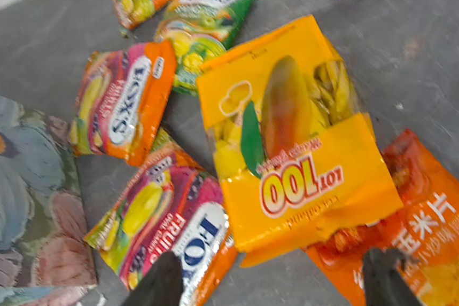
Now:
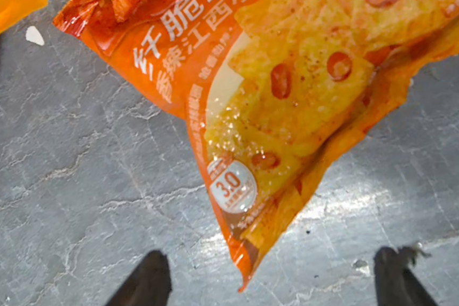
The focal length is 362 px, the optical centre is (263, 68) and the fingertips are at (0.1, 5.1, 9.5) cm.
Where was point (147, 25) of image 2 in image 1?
[360, 259]
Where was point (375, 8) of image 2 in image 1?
out of view
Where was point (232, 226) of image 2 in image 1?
out of view
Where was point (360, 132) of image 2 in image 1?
out of view
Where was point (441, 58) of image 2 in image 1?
out of view
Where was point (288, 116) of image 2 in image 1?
out of view
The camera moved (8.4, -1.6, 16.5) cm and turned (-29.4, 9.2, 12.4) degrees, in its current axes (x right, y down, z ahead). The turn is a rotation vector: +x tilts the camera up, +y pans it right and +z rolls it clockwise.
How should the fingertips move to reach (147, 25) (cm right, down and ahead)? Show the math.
In image 1: (360, 259)
Lens distortion: small
With the camera's turn undone = (360, 259) rotated by (29.4, -9.2, -12.4) degrees = (307, 41)
Parallax in x = 307 - 147 = 160 px
Pixels from centre = 307 - 263 = 44 px
Depth = (focal length * move right - pixels from centre * move ahead) / parallax = (362 * 8.4 - 44 * 16.5) / 160 = (3040.8 - 726) / 160 = 2314.8 / 160 = 14.5 cm
Right of the camera = (x - centre x) * depth / focal length = (147 - 263) * 14.5 / 362 = -4.6 cm
Down from the camera = (y - centre y) * depth / focal length = (25 - 68) * 14.5 / 362 = -1.7 cm
From the fingertips = (right, down, depth) - fingertips = (-4.6, -1.7, 14.5) - (0.1, 5.1, 9.5) = (-4.7, -6.8, 5.0) cm
Would closing now pinch that exact spot? no
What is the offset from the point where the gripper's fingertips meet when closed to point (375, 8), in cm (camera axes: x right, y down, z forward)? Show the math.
In image 1: out of view, so can't triangulate
Depth: about 10.6 cm
Right of the camera = (x - centre x) * depth / focal length = (375 - 263) * 10.6 / 362 = 3.3 cm
Down from the camera = (y - centre y) * depth / focal length = (8 - 68) * 10.6 / 362 = -1.8 cm
From the fingertips = (right, down, depth) - fingertips = (3.3, -1.8, 10.6) - (0.1, 5.1, 9.5) = (3.2, -6.9, 1.1) cm
Would closing now pinch that exact spot? no
